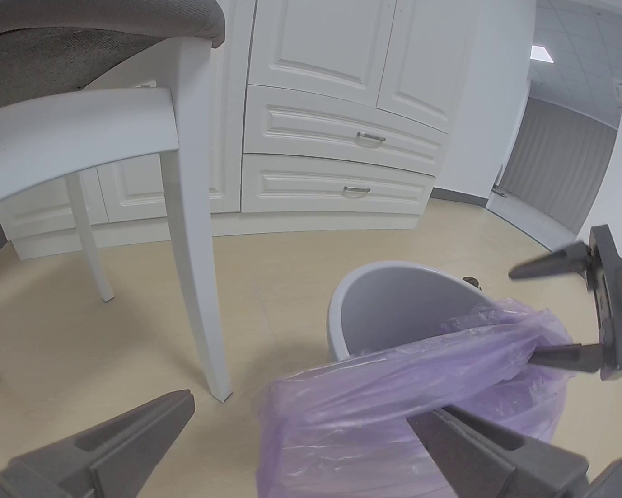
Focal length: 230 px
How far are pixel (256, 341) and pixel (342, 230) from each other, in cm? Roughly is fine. My estimate is 60 centimeters.
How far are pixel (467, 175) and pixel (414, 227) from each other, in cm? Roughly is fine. My estimate is 130 centimeters.
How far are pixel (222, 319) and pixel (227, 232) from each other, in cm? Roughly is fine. My estimate is 37 centimeters.
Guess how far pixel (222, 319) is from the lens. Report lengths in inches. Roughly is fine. It's roughly 18 inches from the lens.
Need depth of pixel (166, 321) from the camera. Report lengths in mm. Around 410 millimeters.
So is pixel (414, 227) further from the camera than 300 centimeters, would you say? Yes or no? no
